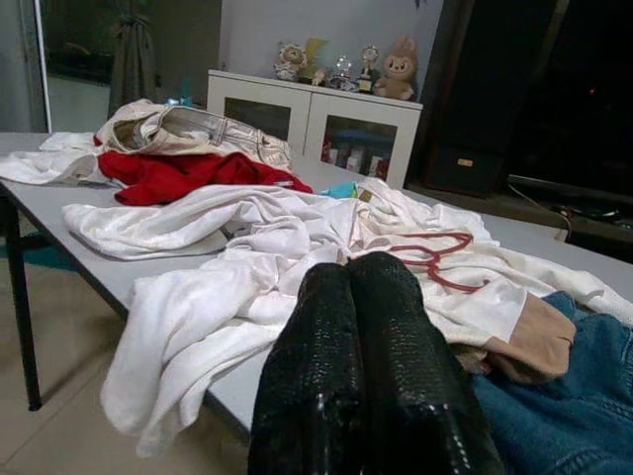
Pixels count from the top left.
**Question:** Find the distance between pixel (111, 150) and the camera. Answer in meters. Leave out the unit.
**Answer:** 0.710

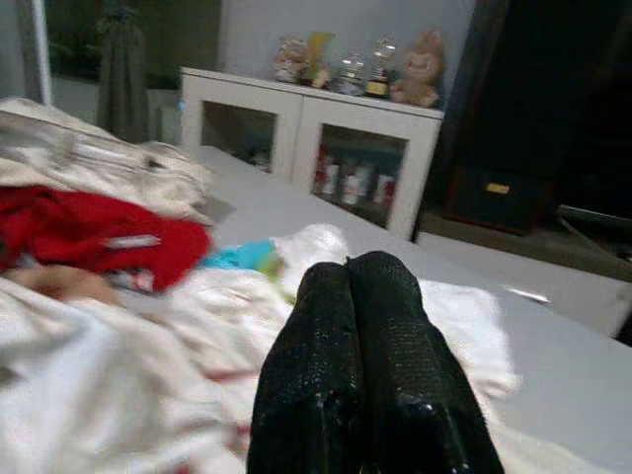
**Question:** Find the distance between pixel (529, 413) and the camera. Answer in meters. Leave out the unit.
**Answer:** 0.329

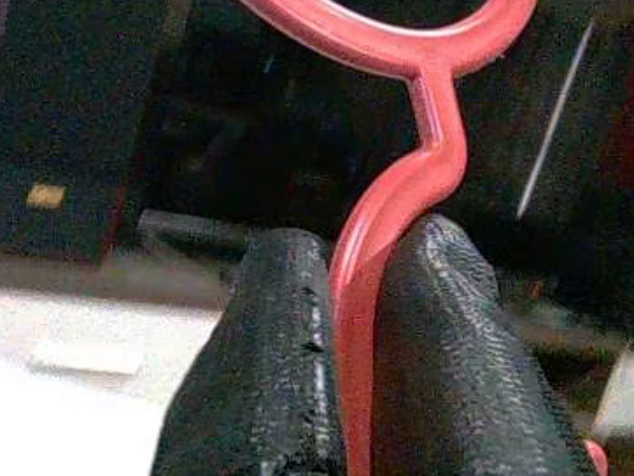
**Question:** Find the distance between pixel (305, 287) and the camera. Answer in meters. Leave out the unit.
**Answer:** 0.076

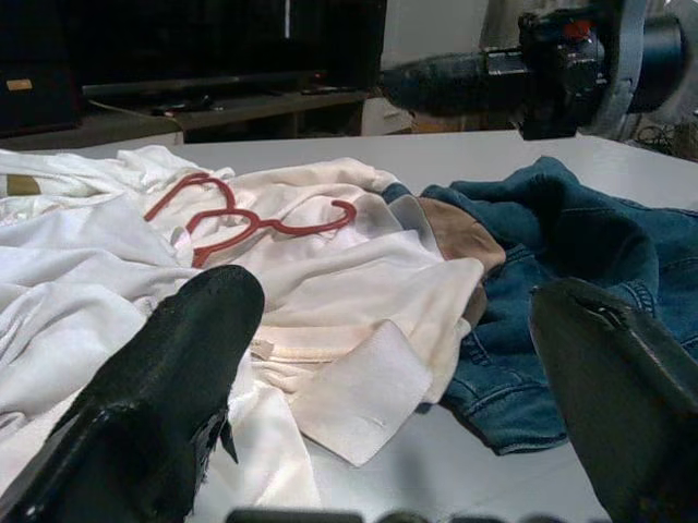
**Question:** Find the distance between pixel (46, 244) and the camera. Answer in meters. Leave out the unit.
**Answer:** 0.253

